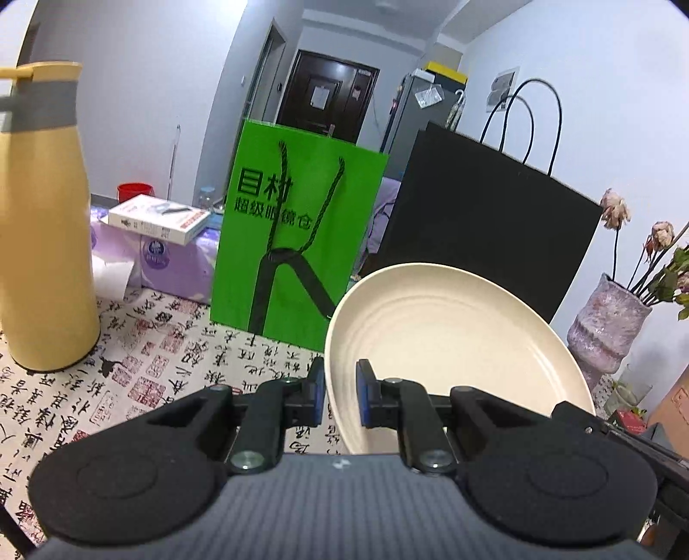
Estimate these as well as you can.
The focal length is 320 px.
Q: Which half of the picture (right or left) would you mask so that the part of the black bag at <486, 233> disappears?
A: right
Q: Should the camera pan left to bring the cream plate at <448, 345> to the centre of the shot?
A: no
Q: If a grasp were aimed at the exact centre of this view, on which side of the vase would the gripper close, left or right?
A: left
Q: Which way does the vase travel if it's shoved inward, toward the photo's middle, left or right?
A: left
